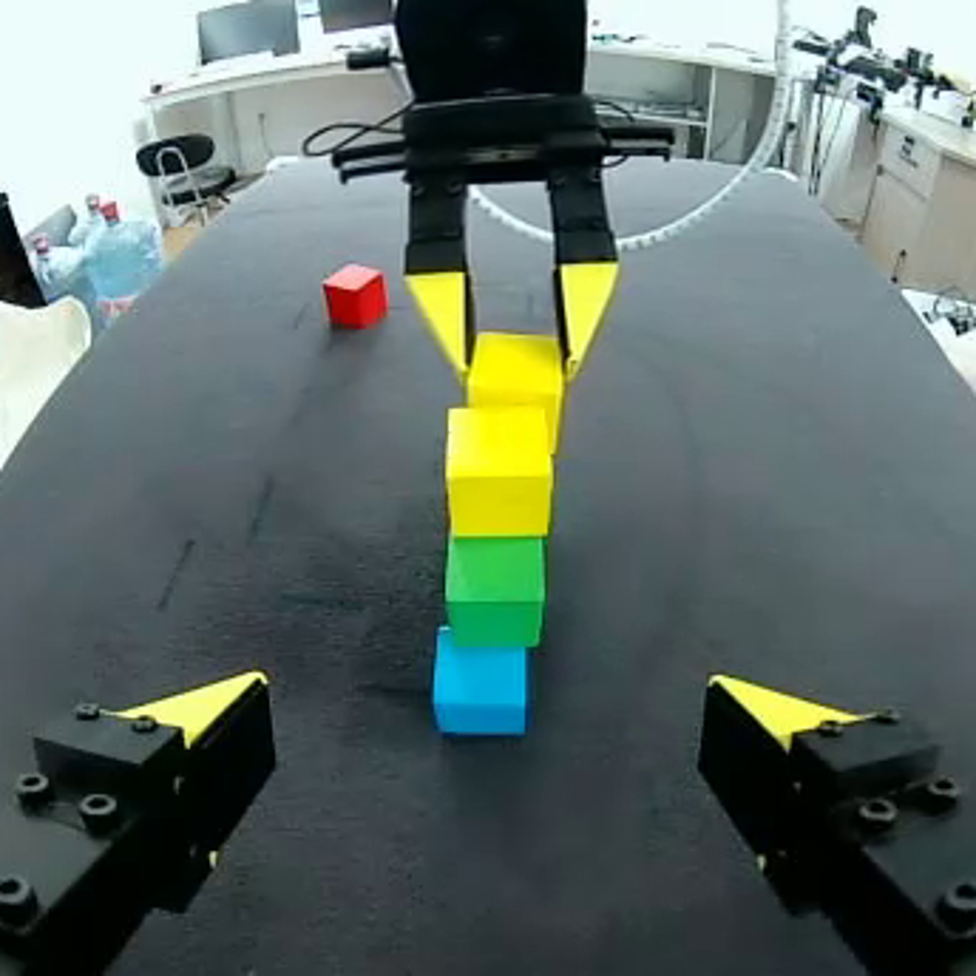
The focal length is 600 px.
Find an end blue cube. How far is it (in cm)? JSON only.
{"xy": [478, 682], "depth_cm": 18.8}
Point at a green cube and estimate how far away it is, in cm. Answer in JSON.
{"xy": [492, 580], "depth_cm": 18.4}
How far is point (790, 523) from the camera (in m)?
0.267
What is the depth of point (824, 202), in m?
2.090
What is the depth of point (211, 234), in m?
0.541
